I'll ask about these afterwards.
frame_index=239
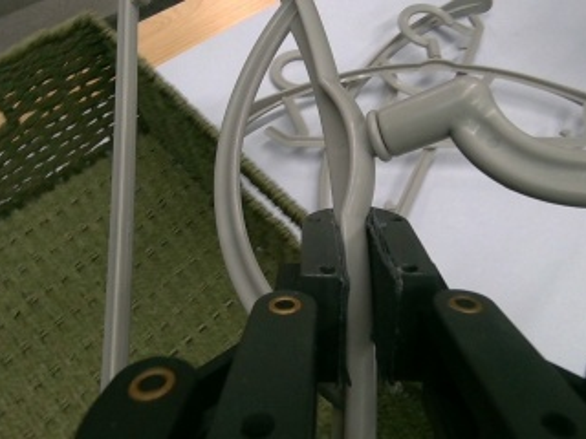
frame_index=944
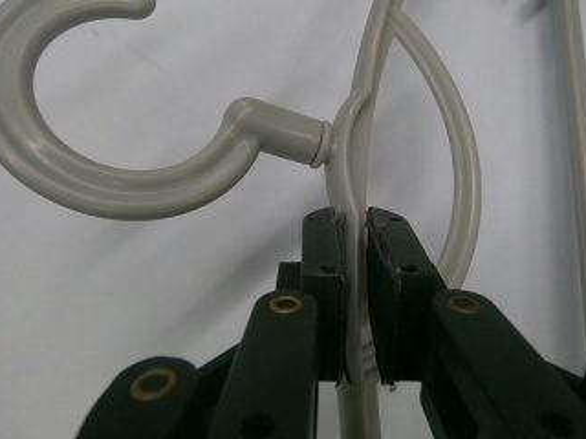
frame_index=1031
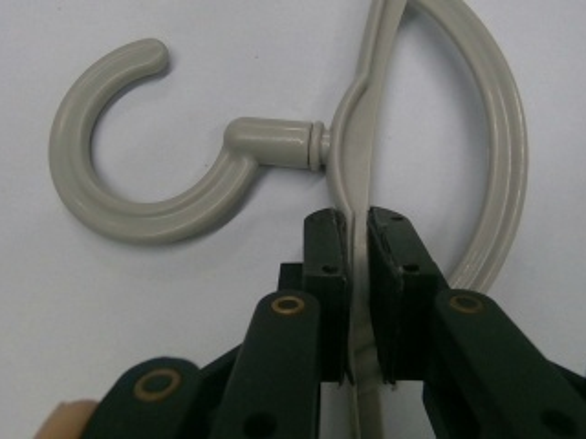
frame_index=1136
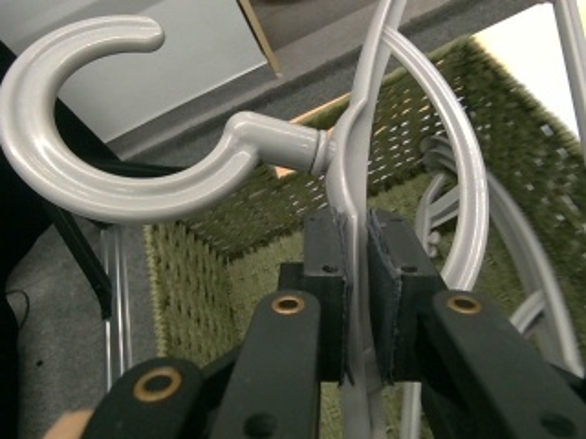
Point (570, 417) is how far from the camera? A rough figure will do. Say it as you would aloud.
two inches
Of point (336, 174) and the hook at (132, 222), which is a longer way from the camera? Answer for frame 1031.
the hook at (132, 222)
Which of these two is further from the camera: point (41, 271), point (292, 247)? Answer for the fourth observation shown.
point (41, 271)
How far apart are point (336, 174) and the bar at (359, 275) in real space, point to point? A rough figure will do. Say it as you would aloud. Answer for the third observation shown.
one inch
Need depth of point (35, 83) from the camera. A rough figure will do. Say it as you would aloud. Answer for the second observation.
seven inches
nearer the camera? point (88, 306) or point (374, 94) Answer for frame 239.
point (88, 306)
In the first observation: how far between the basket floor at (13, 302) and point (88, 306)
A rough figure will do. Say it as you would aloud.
two inches
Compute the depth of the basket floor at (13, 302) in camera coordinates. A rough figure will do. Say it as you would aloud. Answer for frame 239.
twelve inches
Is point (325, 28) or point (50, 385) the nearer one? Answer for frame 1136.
point (50, 385)
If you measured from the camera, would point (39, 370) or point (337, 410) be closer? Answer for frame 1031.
point (337, 410)
